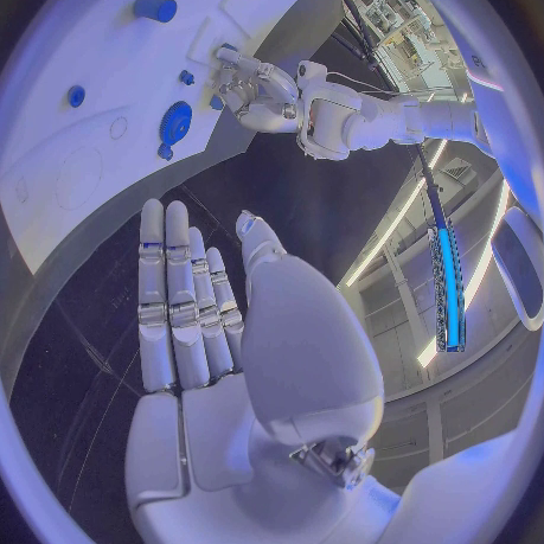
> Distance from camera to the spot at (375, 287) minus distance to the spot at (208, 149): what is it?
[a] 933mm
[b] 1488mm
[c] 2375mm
[c]
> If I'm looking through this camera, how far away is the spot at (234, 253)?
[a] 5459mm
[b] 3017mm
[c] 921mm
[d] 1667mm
[c]
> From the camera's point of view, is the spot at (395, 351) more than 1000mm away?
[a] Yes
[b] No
[a]
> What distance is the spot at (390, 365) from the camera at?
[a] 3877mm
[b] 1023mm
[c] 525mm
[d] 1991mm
[d]
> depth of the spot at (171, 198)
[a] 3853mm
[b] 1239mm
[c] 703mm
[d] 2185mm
[c]
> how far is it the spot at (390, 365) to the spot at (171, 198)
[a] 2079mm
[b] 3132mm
[b]
